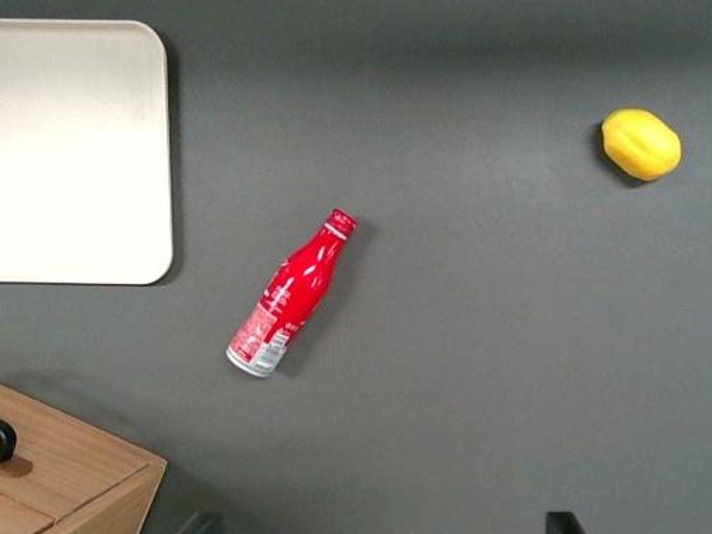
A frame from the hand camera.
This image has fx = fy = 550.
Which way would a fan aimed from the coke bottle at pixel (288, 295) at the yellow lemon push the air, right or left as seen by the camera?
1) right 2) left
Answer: 1)
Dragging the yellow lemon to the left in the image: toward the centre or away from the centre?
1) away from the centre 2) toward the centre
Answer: 2)
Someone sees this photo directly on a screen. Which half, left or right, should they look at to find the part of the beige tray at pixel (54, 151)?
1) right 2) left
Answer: 2)
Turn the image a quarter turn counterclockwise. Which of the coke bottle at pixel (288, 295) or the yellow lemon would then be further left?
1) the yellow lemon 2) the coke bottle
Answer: 1)
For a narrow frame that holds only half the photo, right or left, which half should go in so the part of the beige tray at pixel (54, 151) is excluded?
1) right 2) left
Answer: 1)
